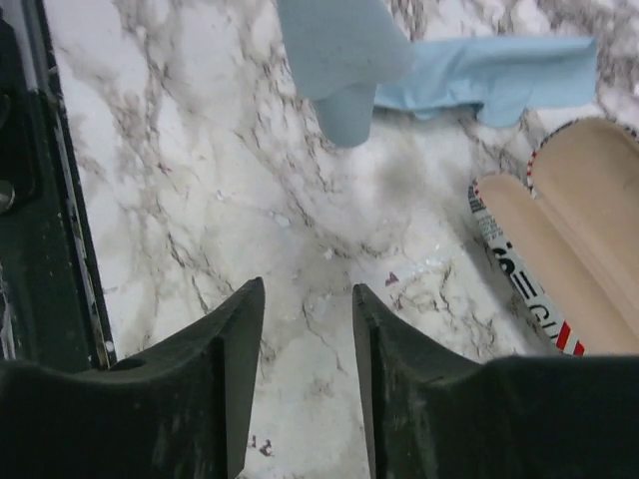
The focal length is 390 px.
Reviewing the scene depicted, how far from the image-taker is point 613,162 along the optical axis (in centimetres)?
21.0

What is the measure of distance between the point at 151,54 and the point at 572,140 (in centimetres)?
33.3

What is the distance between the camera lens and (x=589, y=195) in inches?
8.90

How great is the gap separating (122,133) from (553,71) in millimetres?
330

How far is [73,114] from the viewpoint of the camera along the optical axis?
1.137ft

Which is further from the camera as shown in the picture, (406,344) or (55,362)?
(55,362)

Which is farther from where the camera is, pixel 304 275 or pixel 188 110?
pixel 188 110

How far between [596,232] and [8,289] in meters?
0.435

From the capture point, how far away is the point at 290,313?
26.6 centimetres

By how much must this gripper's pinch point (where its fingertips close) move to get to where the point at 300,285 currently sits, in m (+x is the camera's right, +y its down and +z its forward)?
(-0.010, 0.010, 0.119)

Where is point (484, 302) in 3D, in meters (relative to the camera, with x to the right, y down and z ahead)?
(0.100, 0.037, 0.240)

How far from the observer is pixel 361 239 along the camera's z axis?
26.5 cm

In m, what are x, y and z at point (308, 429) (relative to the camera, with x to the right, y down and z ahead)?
(-0.009, 0.119, 0.248)

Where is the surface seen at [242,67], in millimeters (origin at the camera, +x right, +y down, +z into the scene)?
(-65, -142, 315)

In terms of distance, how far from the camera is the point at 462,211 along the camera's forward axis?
0.254 metres

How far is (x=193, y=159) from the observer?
30.8 centimetres

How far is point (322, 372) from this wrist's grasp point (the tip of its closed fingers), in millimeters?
123

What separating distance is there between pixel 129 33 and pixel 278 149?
0.638 feet

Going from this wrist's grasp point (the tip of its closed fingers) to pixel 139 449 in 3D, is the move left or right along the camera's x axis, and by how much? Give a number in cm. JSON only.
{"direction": "left", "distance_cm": 2.1}

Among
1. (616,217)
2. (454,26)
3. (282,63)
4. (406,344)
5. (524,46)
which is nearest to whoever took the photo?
(406,344)

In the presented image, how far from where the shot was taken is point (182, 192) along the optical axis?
304mm

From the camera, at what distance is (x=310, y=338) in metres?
0.260

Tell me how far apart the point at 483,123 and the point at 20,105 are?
39.6 centimetres

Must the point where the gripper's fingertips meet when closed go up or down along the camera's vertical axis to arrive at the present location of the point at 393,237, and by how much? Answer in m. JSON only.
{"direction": "up", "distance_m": 0.023}

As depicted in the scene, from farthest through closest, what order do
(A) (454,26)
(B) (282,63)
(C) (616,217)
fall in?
(B) (282,63) → (A) (454,26) → (C) (616,217)

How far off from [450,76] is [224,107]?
0.565ft

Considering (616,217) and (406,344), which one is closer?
(406,344)
